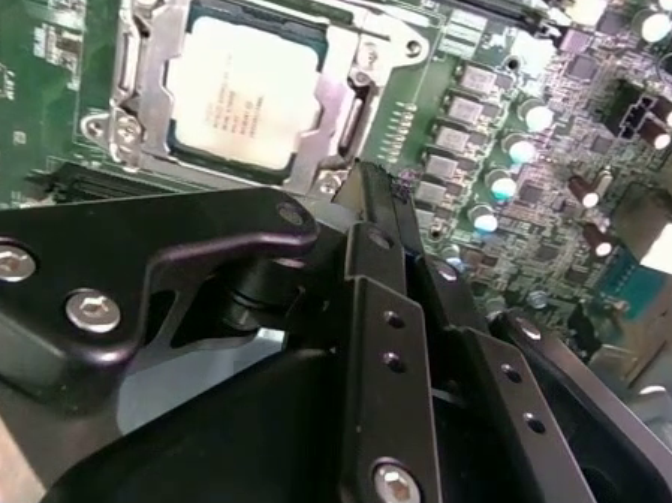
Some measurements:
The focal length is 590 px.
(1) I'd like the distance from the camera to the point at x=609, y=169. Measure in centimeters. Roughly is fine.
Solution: ~21 centimeters
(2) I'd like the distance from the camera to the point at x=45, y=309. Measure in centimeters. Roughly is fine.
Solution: ~7 centimeters
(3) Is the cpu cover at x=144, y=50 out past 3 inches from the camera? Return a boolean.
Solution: true
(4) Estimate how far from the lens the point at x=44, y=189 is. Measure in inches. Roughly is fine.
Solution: ~8 inches
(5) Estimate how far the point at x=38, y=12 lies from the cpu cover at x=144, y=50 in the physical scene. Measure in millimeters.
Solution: ~36 millimeters
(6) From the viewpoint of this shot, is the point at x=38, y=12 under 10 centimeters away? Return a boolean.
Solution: false
